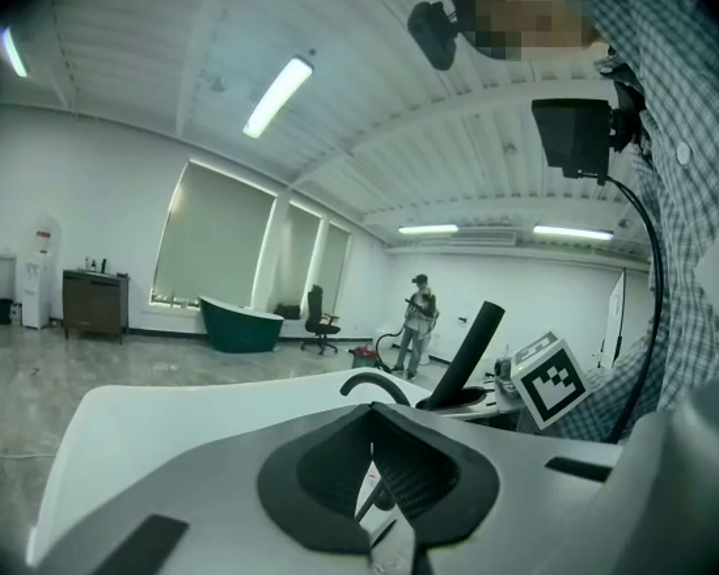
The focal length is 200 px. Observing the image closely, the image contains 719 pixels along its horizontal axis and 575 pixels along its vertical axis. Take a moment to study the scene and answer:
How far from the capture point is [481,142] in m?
1.937

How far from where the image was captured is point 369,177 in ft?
10.911

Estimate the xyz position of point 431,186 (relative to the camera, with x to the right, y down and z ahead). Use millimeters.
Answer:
(1267, -1815, 3230)

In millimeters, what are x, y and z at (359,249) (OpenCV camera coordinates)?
(-1, -1054, 5423)

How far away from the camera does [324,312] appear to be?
16.192 ft

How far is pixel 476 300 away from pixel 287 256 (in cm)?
457.8

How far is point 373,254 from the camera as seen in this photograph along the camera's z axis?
19.009 feet

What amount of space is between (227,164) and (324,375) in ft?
13.135

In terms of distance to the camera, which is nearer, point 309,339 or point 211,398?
point 211,398

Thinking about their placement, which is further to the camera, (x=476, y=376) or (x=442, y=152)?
(x=476, y=376)

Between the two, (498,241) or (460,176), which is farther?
(498,241)

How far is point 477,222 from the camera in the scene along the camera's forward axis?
3.888m

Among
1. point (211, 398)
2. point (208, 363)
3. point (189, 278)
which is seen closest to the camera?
point (211, 398)

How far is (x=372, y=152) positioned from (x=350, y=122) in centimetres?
61.5

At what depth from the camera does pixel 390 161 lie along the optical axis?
111.79 inches

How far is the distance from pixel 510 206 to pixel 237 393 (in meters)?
4.065

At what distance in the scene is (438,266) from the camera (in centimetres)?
525.5

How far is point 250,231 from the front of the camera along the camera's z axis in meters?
3.583

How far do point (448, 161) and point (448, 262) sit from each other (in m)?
3.053

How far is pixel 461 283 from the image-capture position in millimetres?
4781

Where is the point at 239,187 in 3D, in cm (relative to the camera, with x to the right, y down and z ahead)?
(-229.2, -193.3, 327.9)

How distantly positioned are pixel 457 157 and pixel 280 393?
3316 millimetres

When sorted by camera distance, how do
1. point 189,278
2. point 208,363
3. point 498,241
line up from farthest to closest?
point 498,241 → point 189,278 → point 208,363
